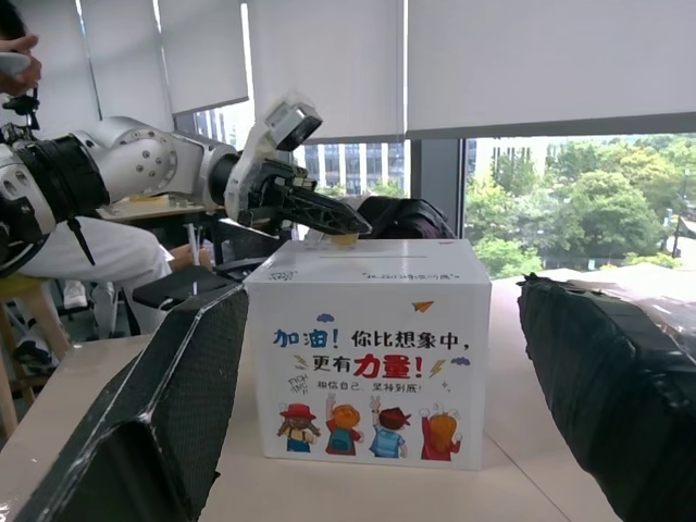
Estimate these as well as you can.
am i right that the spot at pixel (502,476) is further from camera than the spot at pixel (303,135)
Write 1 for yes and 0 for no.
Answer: 0
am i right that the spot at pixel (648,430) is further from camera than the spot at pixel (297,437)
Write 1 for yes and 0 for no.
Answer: 0
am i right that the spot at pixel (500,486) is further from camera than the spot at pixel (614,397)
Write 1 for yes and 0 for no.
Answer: 1
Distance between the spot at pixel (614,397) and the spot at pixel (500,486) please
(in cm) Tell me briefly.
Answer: Around 28.8 cm.
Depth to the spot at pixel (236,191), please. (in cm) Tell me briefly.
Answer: 34.8 cm.
